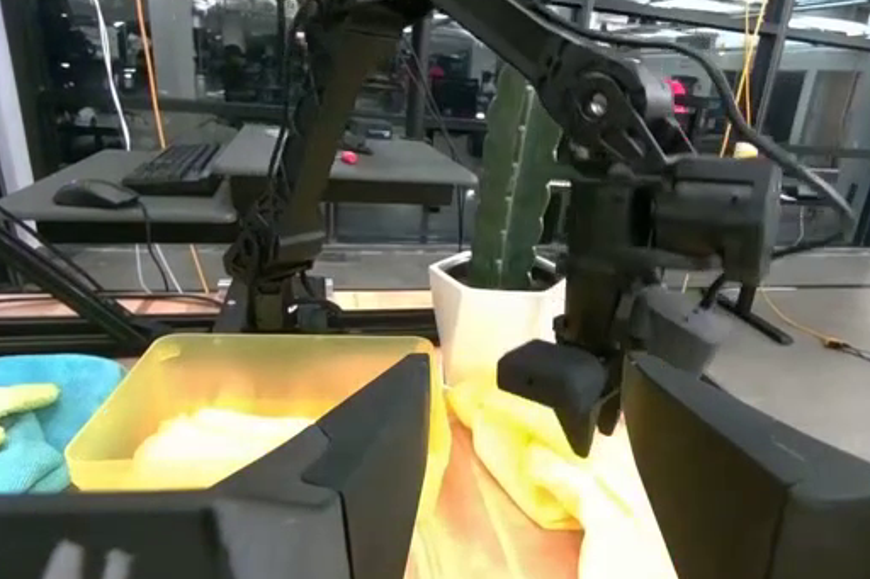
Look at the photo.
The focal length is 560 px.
Input: Do I correct left or right to get aligned with the light blue towel at (22, 467)?
A: left
B: right
Output: A: left
Input: Before grasping, in my camera's picture, do I need to go up or down to point straight at the light blue towel at (22, 467)?
A: up
B: down
Output: B: down
Input: Compute the distance along the gripper's forward axis from the finger tips to the light blue towel at (22, 467).
A: 8.6 in
B: 14.9 in
C: 2.8 in
D: 4.9 in
Output: A: 8.6 in
